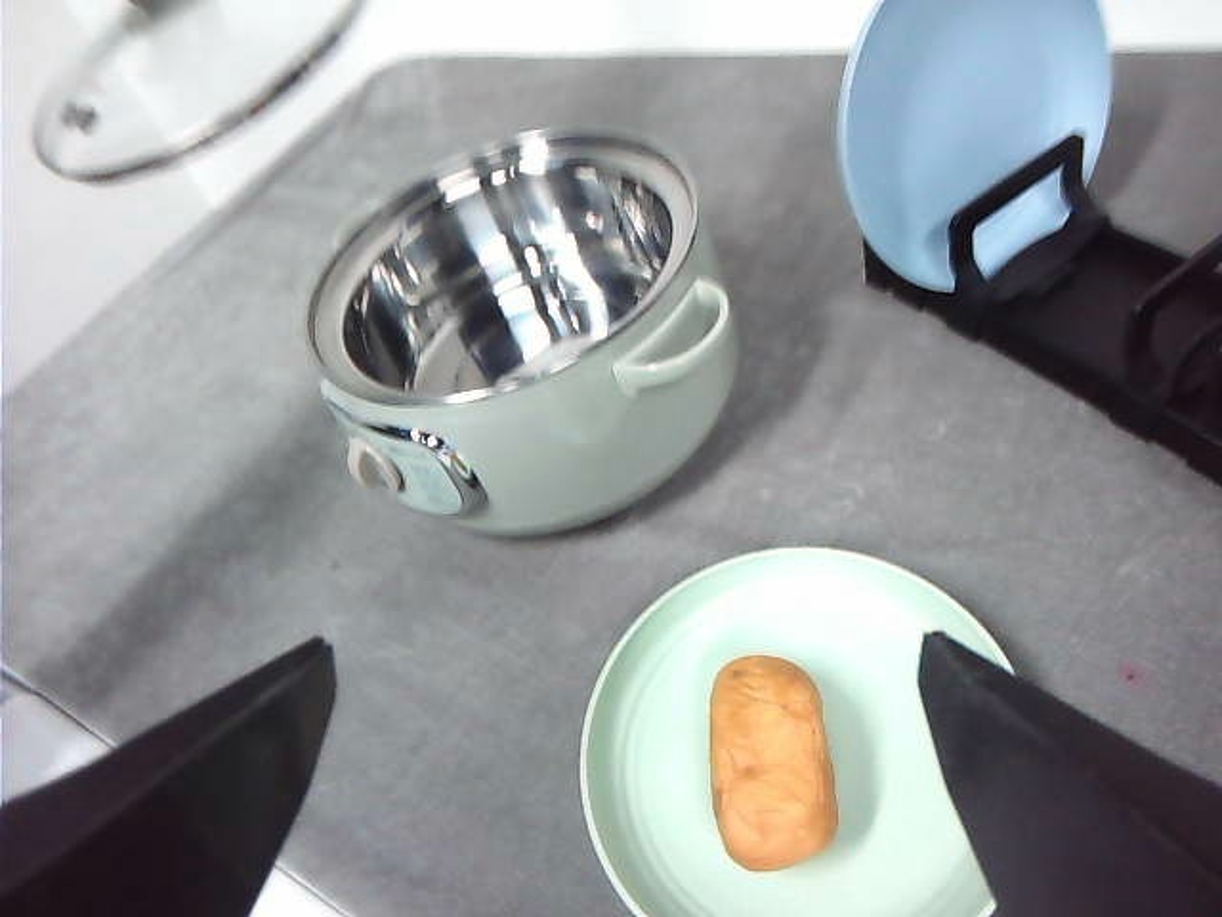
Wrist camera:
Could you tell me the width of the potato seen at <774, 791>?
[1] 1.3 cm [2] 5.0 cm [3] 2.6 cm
2
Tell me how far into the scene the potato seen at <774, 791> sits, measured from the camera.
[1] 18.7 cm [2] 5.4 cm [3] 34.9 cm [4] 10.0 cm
3
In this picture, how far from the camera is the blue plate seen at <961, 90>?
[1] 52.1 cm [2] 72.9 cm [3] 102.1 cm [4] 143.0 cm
1
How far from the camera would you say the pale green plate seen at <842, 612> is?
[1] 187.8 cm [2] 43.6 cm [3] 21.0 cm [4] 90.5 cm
2
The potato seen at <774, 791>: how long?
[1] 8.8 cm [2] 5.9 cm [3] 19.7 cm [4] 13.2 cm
1
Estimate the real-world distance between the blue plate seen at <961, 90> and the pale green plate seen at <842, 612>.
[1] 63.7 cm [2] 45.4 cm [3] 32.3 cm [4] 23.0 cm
3
